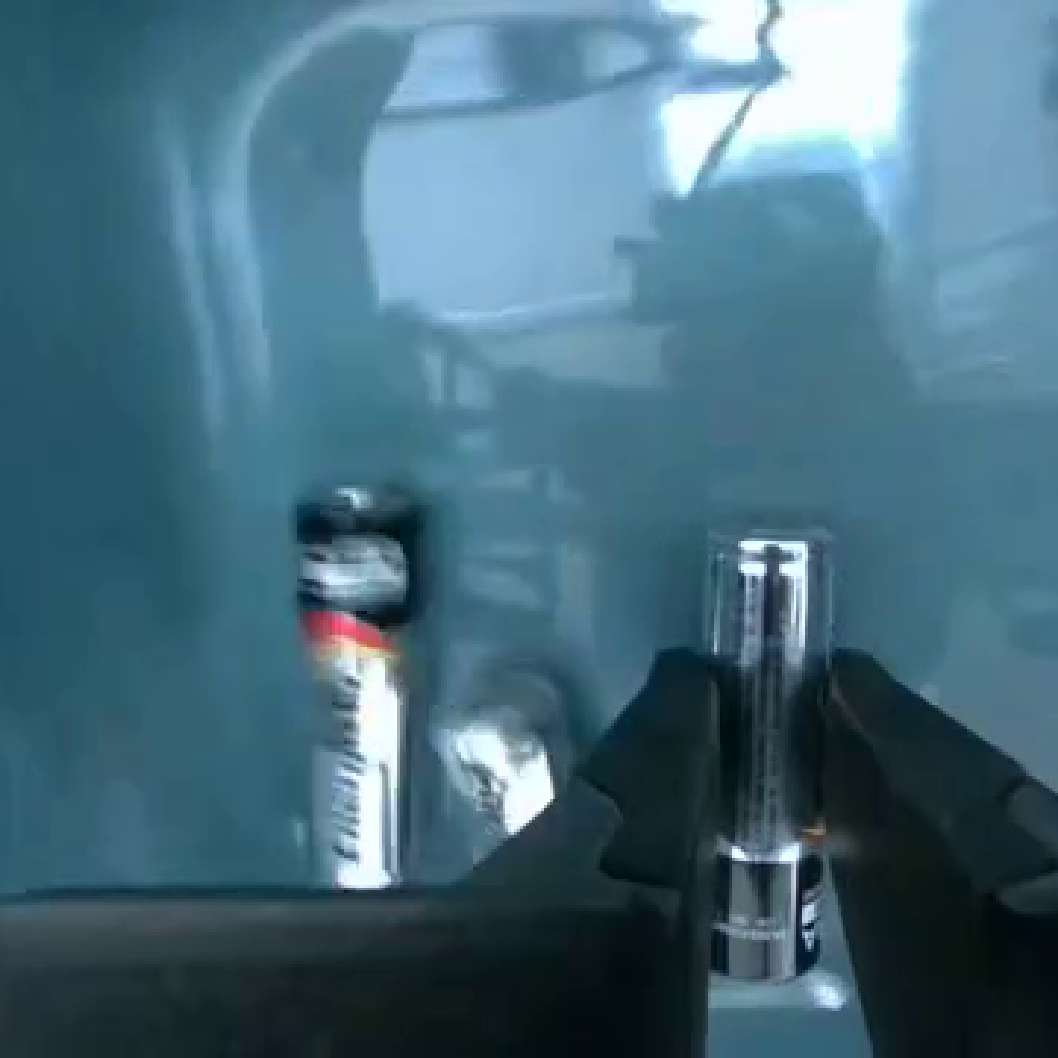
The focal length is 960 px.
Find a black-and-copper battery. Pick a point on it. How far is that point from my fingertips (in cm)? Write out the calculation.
Where the fingertips would meet: at (758, 705), depth ≈ 11.0 cm
Black-and-copper battery: at (768, 568), depth ≈ 9.4 cm
Forward = object depth - fingertip depth = 9.4 - 11.0 = -1.6 cm
Right of the fingertips ≈ 0.0 cm
Down from the fingertips ≈ -1.6 cm
Total distance = √(forward² + right² + down²) = √((-1.6)² + 0.0² + (-1.6)²) = 2.3 cm
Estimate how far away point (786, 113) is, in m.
0.107
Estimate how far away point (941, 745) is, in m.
0.079
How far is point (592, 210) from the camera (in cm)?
11.0
